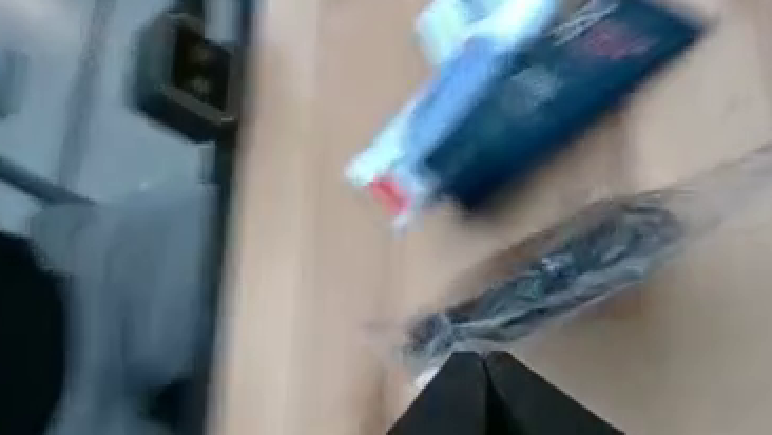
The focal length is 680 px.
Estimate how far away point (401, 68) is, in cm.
29.7
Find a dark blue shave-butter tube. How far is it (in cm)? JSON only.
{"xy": [625, 32], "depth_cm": 23.2}
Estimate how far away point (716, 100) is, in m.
0.216
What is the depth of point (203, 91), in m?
0.317
